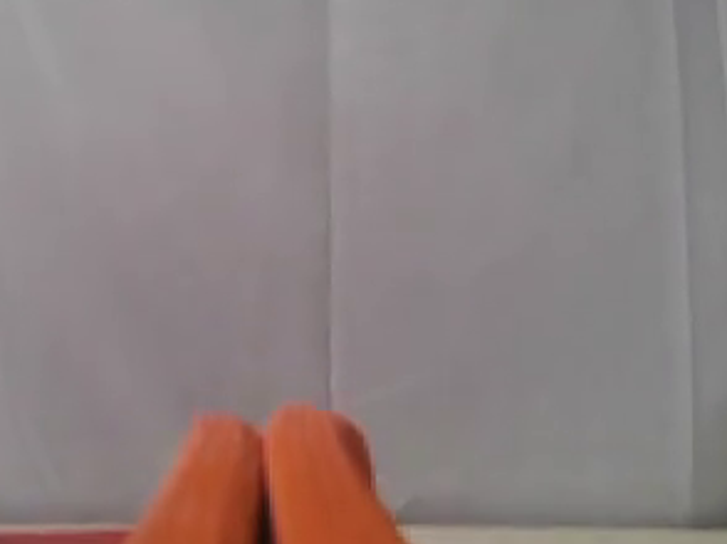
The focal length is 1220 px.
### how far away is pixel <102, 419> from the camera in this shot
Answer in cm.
74.2 cm

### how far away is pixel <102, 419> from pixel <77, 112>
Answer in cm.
19.2 cm

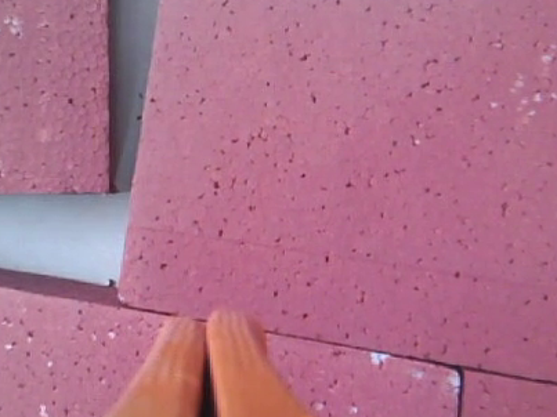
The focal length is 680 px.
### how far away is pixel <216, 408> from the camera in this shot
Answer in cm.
9.0 cm

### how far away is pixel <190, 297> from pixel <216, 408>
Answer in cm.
13.3 cm

